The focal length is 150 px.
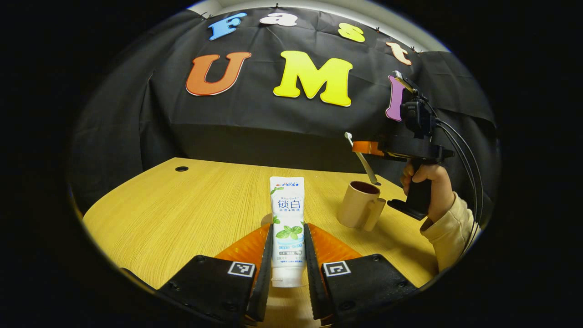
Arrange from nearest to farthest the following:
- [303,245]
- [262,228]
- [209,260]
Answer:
[209,260] → [303,245] → [262,228]

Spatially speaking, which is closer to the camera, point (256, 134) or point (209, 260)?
point (209, 260)

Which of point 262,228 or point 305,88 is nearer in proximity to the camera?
point 262,228

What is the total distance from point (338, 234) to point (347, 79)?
0.680 metres

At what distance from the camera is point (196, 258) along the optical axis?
61mm

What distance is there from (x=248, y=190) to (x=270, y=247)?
0.965 ft

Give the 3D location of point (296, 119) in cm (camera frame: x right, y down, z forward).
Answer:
(3.2, -21.9, 54.6)

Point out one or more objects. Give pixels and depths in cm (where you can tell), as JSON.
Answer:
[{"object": "desktop", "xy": [191, 204], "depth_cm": 26.1}, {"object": "tan cup", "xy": [360, 204], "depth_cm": 24.9}, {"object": "toothpaste", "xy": [287, 218], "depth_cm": 12.9}, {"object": "toothbrush", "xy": [361, 157]}]

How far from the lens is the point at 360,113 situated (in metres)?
0.559

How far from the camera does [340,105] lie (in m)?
0.547

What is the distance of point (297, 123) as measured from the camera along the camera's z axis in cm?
55.1

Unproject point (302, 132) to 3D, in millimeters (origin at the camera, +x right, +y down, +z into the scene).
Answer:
(56, -161, 564)

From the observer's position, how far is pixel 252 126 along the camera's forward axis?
1.723 ft

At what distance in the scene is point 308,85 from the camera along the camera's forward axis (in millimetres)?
508

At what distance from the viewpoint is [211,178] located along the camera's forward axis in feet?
1.333

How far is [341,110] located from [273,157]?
37.4 centimetres

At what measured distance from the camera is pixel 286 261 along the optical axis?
0.104m

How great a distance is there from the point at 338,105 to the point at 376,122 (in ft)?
0.699
